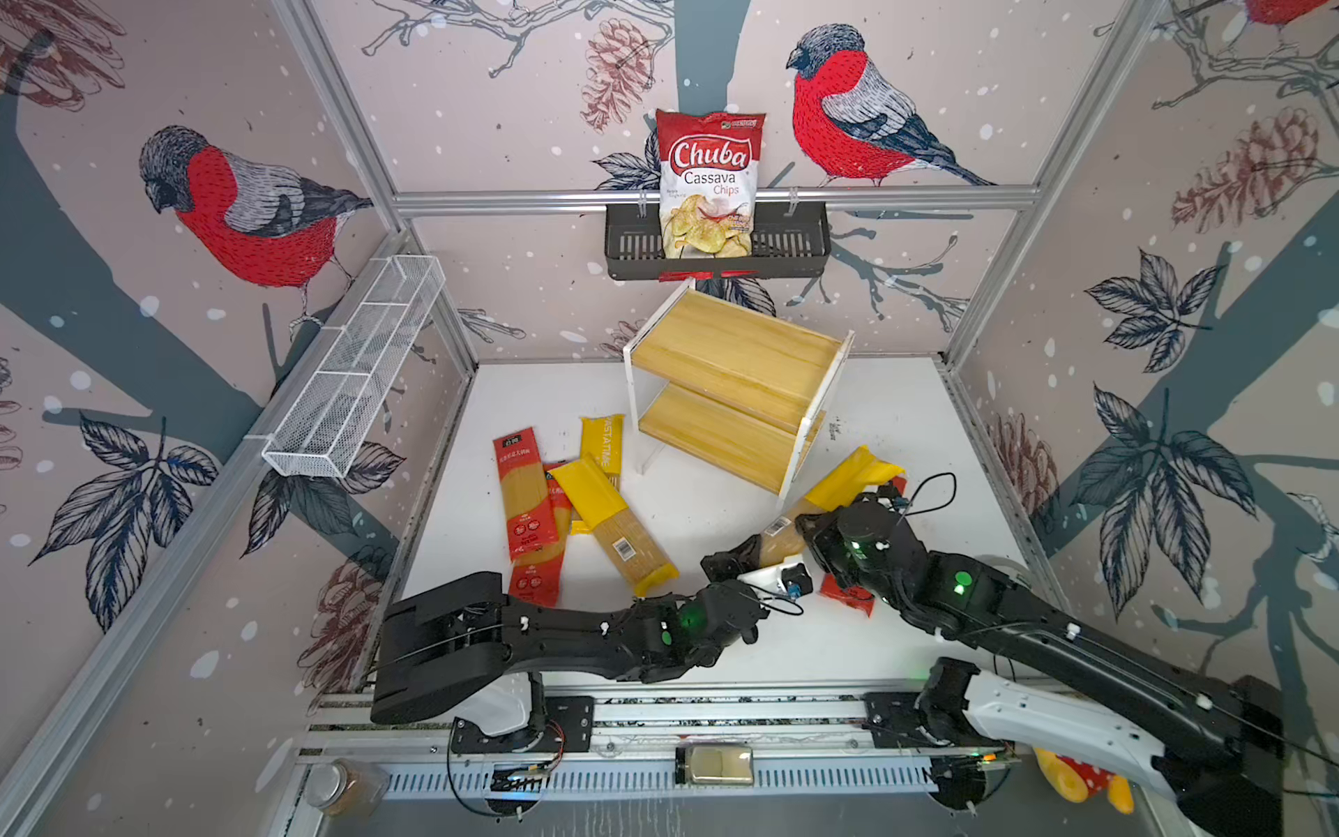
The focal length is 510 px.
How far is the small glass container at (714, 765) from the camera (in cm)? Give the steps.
Physical span ≈ 11.2 cm
Endpoints: (673, 765), (756, 765)
Apparent span = 756 - 673 = 83 px
Depth = focal length * physical span / apparent span = 510 * 11.2 / 83 = 68.8 cm
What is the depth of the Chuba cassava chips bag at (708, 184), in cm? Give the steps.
Physical span ≈ 16.7 cm
Endpoints: (659, 184), (756, 184)
Apparent span = 756 - 659 = 97 px
Depth = focal length * physical span / apparent span = 510 * 16.7 / 97 = 87.8 cm
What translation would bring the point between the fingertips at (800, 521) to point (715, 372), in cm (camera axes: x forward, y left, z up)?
-0.2, 12.8, 22.3
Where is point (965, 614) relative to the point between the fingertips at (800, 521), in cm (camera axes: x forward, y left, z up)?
-25.9, -10.4, -3.2
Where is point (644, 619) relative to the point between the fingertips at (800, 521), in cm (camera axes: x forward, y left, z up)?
-17.6, 22.2, -7.2
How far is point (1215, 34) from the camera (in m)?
0.637
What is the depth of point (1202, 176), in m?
0.649
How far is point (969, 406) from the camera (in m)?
1.202
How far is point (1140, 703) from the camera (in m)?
0.436
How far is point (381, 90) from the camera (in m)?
0.818
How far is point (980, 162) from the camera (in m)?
0.913
